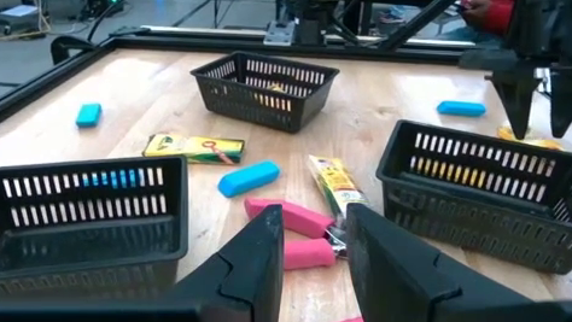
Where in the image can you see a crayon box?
[193,147]

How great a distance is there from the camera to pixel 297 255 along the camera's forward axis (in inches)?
11.04

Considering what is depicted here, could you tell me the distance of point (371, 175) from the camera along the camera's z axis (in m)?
0.39

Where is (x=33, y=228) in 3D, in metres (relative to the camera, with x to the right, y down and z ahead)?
(-0.199, 0.053, 0.302)

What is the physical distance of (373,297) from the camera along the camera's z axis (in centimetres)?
8.5

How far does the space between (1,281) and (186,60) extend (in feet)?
1.74

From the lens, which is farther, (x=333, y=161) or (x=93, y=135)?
(x=93, y=135)

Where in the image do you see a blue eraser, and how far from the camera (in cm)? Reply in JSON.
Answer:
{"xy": [247, 179], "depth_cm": 36.3}

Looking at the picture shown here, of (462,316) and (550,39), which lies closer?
(462,316)

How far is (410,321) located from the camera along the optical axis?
0.221 ft

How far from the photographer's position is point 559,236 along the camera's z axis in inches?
10.37

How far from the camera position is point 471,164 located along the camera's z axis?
0.34 meters

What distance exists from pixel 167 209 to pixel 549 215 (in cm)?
31.8

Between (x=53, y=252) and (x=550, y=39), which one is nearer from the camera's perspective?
(x=53, y=252)

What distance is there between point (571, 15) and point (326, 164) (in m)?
0.27

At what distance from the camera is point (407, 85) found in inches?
23.99

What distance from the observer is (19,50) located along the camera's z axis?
11.895 ft

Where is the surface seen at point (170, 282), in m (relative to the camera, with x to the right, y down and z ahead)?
(-0.073, 0.076, 0.246)

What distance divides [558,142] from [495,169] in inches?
7.61
